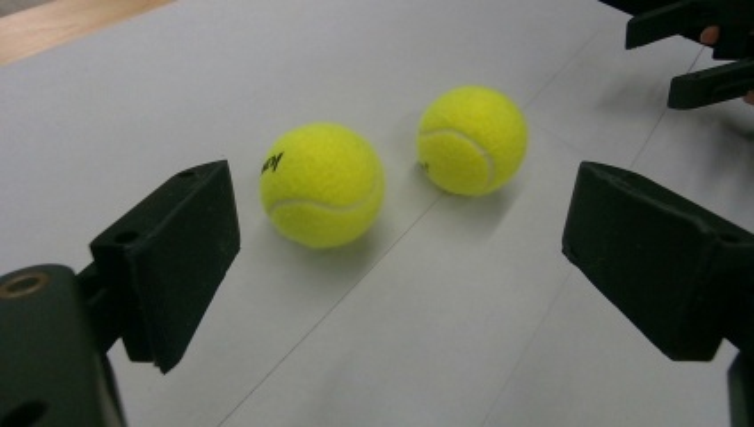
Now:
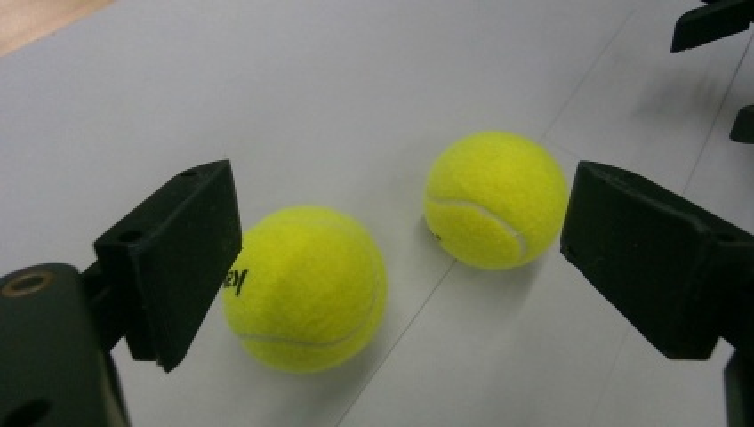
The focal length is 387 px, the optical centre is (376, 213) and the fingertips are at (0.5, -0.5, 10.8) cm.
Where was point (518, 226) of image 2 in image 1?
[485, 147]
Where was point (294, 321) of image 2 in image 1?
[315, 185]
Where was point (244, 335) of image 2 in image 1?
[276, 202]
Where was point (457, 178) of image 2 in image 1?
[441, 113]
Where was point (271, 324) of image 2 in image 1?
[298, 187]
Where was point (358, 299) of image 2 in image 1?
[362, 179]
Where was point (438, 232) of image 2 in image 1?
[426, 160]
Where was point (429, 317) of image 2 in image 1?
[418, 233]
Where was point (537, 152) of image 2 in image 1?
[502, 97]
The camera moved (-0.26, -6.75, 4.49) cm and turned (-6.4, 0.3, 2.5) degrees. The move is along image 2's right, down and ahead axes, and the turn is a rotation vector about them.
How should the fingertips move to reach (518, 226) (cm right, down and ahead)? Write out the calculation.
Match in image 1: (485, 147)
Lens distortion: small
With the camera's turn undone = (485, 147) rotated by (6.4, -0.3, -2.5) degrees = (482, 97)
Disparity in y = 97 - 226 = -129 px
Pixels from centre = 97 - 213 = -116 px
Depth = (focal length * move down - pixels from centre * move ahead) / disparity = (387 * (-6.75) - (-116) * 4.49) / (-129) = (-2612.25 - (-520.84)) / (-129) = -2091.41 / (-129) = 16.2 cm
Right of the camera = (x - centre x) * depth / focal length = (518 - 376) * 16.2 / 387 = 5.9 cm
Down from the camera = (y - centre y) * depth / focal length = (226 - 213) * 16.2 / 387 = 0.5 cm
Offset = (right, down, depth) - fingertips = (5.9, 0.5, 16.2) - (0.5, -0.5, 10.8) = (5.4, 1.0, 5.4) cm
Between the fingers? no
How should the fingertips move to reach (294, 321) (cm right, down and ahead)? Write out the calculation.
Match in image 1: (315, 185)
Lens distortion: small
With the camera's turn undone = (315, 185) rotated by (6.4, -0.3, -2.5) degrees = (310, 144)
Disparity in y = 144 - 321 = -177 px
Pixels from centre = 144 - 213 = -69 px
Depth = (focal length * move down - pixels from centre * move ahead) / disparity = (387 * (-6.75) - (-69) * 4.49) / (-177) = (-2612.25 - (-309.81)) / (-177) = -2302.44 / (-177) = 13.0 cm
Right of the camera = (x - centre x) * depth / focal length = (294 - 376) * 13.0 / 387 = -2.8 cm
Down from the camera = (y - centre y) * depth / focal length = (321 - 213) * 13.0 / 387 = 3.6 cm
Offset = (right, down, depth) - fingertips = (-2.8, 3.6, 13.0) - (0.5, -0.5, 10.8) = (-3.3, 4.1, 2.2) cm
Between the fingers? no
